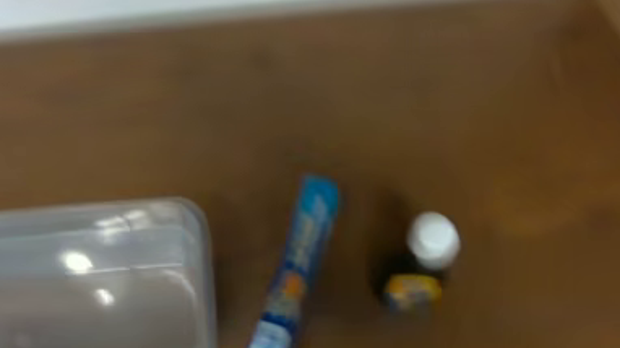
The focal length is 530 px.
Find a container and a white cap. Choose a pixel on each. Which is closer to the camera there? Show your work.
Container: pixel (60, 288), depth ~ 46.4 cm
White cap: pixel (432, 231), depth ~ 37.8 cm
Depths: 37.8 < 46.4
Answer: white cap
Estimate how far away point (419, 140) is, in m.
0.560
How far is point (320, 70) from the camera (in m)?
0.605
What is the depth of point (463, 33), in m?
0.644
